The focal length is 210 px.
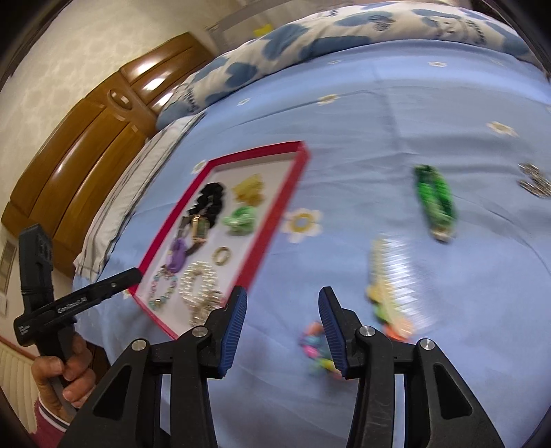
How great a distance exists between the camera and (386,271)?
0.15 m

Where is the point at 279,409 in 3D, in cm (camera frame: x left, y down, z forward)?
(0.1, 13.3, 12.4)

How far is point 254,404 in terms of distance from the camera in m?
0.13

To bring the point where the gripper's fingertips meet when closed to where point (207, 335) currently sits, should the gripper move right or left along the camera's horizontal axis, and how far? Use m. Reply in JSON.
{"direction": "left", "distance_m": 0.030}

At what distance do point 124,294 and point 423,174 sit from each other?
0.48 m

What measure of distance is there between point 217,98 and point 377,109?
74.4cm

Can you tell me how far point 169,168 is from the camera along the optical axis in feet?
1.85

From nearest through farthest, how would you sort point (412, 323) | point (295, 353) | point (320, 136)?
point (412, 323), point (295, 353), point (320, 136)

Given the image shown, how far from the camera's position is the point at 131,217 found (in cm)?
52.5

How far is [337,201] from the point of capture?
0.710 feet

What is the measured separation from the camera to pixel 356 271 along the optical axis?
16.7 centimetres

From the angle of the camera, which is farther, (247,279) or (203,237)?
(203,237)

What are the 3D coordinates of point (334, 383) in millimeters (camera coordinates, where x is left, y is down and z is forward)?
(-39, 105, 122)

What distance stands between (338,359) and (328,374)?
0.08 metres

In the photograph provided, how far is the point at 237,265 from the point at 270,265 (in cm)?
4.3

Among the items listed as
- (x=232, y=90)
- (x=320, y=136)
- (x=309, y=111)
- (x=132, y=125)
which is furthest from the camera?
(x=132, y=125)

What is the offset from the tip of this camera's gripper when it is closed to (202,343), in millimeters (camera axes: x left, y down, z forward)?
(31, 5, -58)

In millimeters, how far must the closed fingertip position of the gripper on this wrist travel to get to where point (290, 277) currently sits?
64

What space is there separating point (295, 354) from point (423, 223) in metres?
0.16

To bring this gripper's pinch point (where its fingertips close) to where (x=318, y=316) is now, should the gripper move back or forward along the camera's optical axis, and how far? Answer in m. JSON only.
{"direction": "forward", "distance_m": 0.030}

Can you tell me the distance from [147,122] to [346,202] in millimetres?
1188

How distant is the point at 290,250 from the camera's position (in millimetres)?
209

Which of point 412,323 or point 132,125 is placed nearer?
point 412,323

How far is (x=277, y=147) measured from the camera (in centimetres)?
29.6

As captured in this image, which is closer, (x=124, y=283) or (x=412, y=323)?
(x=412, y=323)

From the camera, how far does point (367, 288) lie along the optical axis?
0.506 feet

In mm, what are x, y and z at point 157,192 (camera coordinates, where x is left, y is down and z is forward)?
(339, -121, 506)
